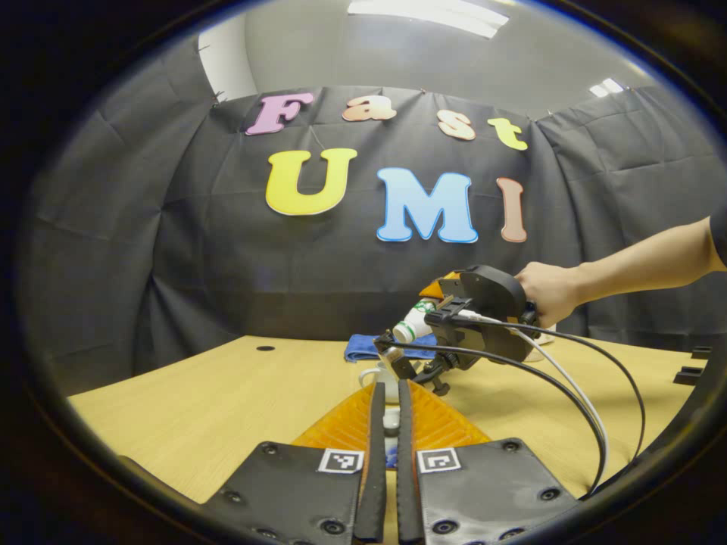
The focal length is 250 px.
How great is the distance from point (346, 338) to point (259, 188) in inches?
28.37

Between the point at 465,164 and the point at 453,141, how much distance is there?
0.483 feet

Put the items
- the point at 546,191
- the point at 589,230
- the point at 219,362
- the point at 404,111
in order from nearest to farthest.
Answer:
1. the point at 219,362
2. the point at 589,230
3. the point at 546,191
4. the point at 404,111

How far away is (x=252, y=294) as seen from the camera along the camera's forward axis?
2.635 feet

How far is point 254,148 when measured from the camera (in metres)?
0.864

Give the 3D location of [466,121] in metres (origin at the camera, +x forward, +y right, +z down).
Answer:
(0.879, 0.475, -0.846)

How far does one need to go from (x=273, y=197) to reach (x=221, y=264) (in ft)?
1.121

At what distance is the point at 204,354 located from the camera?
1.778 feet

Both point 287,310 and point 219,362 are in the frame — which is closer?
point 219,362

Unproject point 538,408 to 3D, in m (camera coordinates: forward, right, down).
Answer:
(0.243, 0.265, 0.241)

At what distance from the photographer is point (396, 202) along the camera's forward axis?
833 millimetres

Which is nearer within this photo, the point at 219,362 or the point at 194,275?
the point at 219,362

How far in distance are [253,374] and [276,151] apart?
942 mm

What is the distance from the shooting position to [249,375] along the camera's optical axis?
0.443 meters

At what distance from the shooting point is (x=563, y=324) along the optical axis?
686 mm

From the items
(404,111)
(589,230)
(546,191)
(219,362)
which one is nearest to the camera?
(219,362)

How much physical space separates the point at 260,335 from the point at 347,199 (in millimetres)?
653

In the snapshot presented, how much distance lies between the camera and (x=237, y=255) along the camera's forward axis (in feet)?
2.635

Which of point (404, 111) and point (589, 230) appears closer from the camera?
point (589, 230)

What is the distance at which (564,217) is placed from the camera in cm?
75.8

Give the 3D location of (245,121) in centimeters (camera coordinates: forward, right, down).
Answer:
(88.6, -62.0, -86.5)

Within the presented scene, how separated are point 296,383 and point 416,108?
130.8 centimetres

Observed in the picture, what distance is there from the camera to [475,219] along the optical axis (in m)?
0.817
